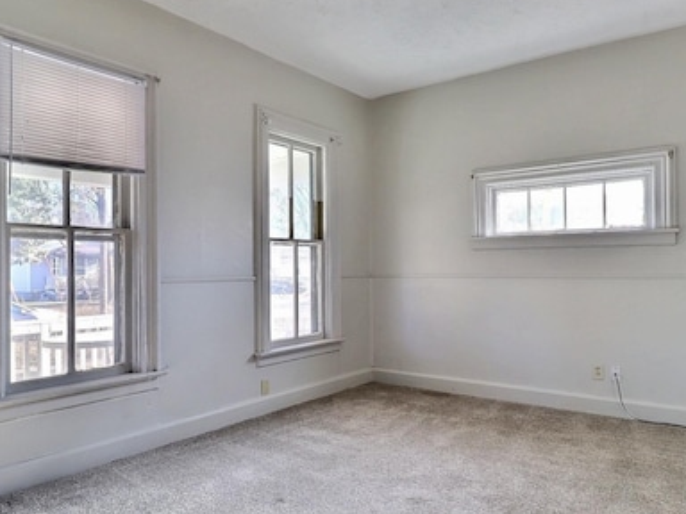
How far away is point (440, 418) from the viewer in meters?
3.75

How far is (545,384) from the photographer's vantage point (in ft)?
13.2

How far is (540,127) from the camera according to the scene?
412 centimetres

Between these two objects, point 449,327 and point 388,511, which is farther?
point 449,327

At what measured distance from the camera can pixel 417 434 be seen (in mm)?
3396

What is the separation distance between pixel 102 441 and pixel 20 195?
1.38m

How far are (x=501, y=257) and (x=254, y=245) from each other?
1.97 meters

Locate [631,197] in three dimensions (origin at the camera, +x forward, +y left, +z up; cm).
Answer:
(377, -205, 42)

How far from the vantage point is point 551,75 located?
4.08 metres

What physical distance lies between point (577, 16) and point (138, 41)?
8.94ft

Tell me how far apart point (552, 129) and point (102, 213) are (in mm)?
3218

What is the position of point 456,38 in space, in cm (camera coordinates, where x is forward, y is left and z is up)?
(373, -79, 151)

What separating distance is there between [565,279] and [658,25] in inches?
70.8

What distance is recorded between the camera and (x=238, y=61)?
377 centimetres

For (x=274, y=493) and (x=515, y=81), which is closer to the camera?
(x=274, y=493)

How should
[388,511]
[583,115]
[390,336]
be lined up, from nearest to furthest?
[388,511] < [583,115] < [390,336]

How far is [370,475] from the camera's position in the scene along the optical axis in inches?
107

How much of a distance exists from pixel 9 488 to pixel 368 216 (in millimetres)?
3481

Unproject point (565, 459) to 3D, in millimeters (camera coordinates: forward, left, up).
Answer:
(2912, -1251, -1143)

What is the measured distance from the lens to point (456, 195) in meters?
4.54

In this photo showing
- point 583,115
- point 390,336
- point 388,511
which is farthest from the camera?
point 390,336

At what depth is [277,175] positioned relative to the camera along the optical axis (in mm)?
4225
